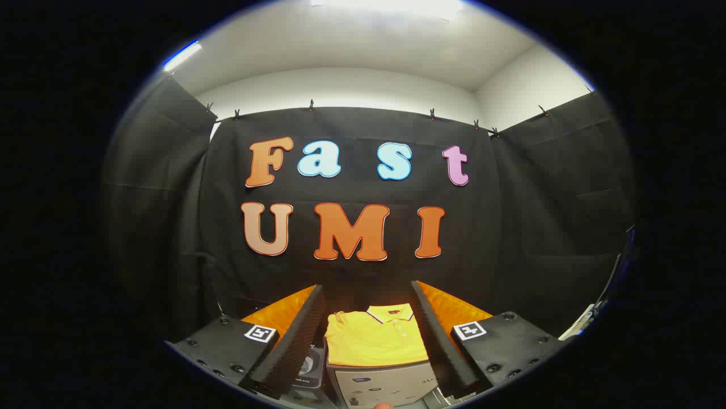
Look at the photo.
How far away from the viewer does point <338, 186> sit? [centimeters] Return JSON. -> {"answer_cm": 105}
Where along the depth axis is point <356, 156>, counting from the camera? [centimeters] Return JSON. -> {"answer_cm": 110}
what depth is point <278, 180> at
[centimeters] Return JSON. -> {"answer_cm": 101}
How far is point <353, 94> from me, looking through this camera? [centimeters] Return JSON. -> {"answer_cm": 128}
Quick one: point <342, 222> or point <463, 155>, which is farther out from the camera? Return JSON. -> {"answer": "point <463, 155>"}
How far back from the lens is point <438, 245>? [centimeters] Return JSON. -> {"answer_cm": 110}
